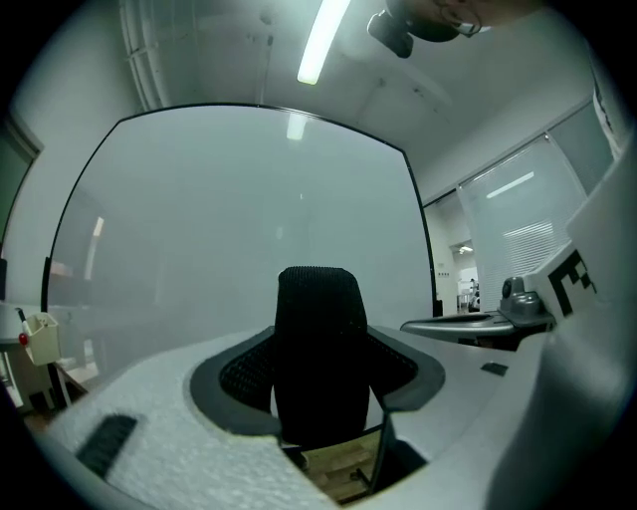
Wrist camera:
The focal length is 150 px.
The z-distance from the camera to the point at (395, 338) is 3.1 in.
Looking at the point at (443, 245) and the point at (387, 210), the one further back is the point at (443, 245).
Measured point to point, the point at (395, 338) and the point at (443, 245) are 153.6 in apart.
